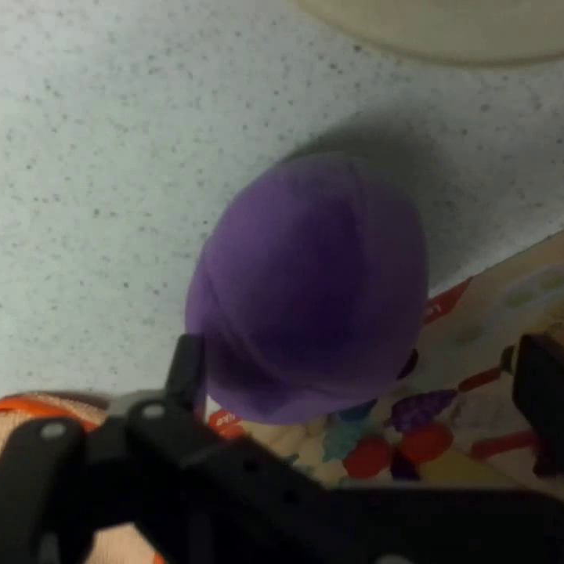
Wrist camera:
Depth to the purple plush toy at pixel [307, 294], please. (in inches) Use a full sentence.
In this image, the depth of the purple plush toy at pixel [307, 294] is roughly 5.6 in.
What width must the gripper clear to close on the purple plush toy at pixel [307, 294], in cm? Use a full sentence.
Width-wise, the purple plush toy at pixel [307, 294] comes in at 6.9 cm.
